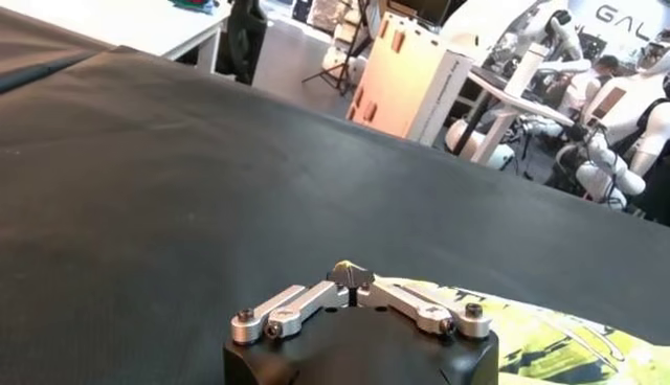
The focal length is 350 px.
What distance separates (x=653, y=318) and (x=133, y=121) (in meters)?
0.557

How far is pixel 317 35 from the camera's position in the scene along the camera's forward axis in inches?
205.72

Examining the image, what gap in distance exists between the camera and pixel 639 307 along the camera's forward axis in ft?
1.206

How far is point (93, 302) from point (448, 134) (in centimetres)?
316.1

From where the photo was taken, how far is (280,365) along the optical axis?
0.136 metres

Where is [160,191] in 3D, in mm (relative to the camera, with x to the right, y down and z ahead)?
(-130, -1, 255)

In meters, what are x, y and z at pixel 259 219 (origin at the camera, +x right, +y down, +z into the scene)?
(-0.060, 0.020, 0.268)

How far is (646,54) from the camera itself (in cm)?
166.9

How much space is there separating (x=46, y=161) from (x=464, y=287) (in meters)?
0.332

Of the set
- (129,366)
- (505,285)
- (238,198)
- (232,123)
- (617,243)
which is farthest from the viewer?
(617,243)

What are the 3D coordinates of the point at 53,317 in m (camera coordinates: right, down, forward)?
(-0.135, 0.059, 0.163)

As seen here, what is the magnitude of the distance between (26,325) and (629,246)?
2.175ft

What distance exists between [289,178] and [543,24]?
2886 mm

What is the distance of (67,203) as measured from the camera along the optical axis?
21.7 cm

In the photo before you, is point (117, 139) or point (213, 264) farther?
point (117, 139)

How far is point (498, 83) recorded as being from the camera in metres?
1.418

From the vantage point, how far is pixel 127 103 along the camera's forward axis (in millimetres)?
334

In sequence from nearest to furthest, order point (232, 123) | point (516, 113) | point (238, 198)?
point (238, 198), point (232, 123), point (516, 113)

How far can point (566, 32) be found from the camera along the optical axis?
2.339m

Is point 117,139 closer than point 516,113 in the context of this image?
Yes

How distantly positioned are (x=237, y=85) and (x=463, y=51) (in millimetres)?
870

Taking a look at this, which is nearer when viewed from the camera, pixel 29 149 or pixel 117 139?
pixel 29 149

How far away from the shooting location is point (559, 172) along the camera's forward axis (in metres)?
2.147
